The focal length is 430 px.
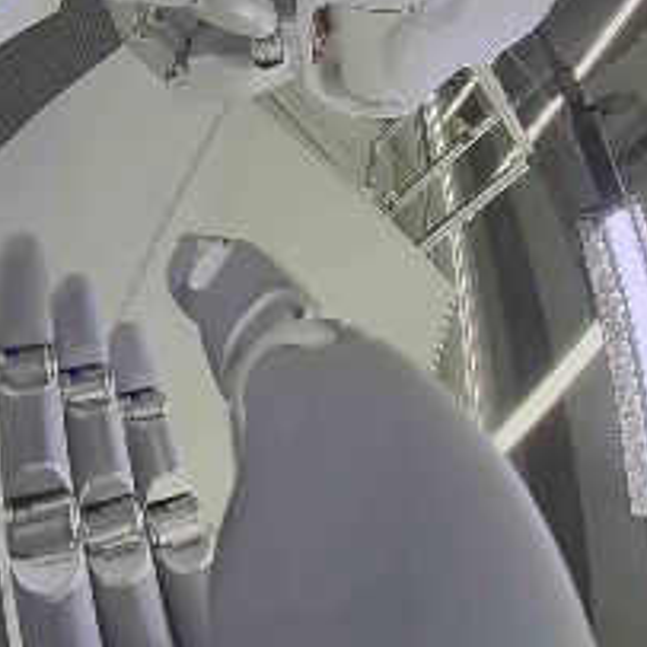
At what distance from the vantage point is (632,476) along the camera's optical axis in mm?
505

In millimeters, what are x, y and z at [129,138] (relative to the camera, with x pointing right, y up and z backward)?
(-485, 400, -1021)

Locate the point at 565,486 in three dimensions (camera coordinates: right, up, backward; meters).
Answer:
(1.290, -0.625, -2.024)

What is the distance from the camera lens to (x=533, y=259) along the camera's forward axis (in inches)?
100.57

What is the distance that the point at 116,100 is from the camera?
3.224 feet

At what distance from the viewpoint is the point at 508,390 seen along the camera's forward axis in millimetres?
2385

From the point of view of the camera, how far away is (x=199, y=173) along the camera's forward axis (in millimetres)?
1137

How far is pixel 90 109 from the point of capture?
3.076ft

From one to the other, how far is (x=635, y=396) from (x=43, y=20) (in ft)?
2.555

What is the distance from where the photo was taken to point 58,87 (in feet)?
1.399

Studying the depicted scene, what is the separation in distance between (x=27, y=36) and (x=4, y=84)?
1.61 inches

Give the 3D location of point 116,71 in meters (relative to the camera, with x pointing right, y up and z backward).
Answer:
(-0.503, 0.538, -0.973)

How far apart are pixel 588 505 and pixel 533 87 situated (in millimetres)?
2352

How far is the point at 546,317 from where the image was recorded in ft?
7.740

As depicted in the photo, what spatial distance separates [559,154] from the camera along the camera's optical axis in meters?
2.628
